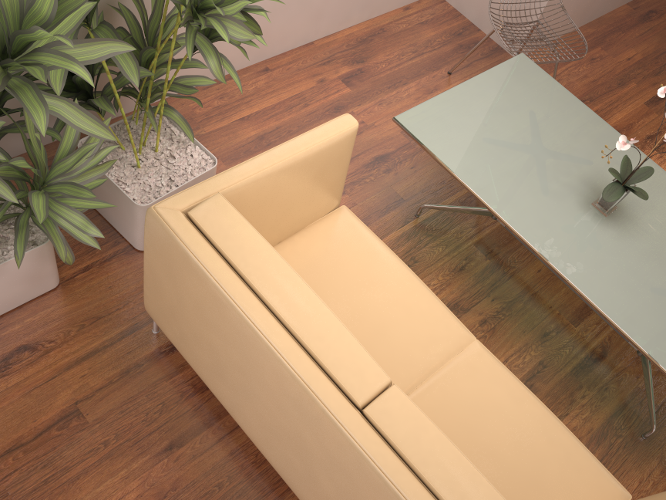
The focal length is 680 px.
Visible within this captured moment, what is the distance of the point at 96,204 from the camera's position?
7.91 feet

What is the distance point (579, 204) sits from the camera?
9.49ft

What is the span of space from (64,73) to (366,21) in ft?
8.46

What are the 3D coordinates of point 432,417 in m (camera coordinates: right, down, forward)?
(0.34, 0.58, 2.30)

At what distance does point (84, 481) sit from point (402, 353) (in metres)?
1.21

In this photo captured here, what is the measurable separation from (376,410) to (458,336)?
0.81m

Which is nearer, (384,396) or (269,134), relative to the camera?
(384,396)

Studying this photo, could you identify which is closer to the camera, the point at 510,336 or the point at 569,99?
the point at 510,336

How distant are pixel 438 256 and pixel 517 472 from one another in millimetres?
1279

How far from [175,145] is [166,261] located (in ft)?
2.99

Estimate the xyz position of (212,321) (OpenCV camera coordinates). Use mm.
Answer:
(-376, 222, 2103)

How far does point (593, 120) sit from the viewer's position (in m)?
3.26

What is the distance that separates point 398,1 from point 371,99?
35.5 inches

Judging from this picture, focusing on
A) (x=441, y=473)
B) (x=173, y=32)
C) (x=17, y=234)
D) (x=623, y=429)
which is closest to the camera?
(x=441, y=473)

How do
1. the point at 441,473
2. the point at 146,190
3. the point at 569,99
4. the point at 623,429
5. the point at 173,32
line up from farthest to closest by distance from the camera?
the point at 569,99 → the point at 623,429 → the point at 146,190 → the point at 173,32 → the point at 441,473

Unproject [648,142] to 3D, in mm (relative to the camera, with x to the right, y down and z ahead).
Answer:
(1912, -645, 4227)

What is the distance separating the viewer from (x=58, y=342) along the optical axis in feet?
8.48

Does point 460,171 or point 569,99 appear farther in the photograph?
point 569,99

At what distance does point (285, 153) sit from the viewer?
7.67ft

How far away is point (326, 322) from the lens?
193 cm

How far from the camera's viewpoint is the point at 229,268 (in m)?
2.01

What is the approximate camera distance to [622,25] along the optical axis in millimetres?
4957

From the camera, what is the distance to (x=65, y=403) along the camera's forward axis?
2.45 metres
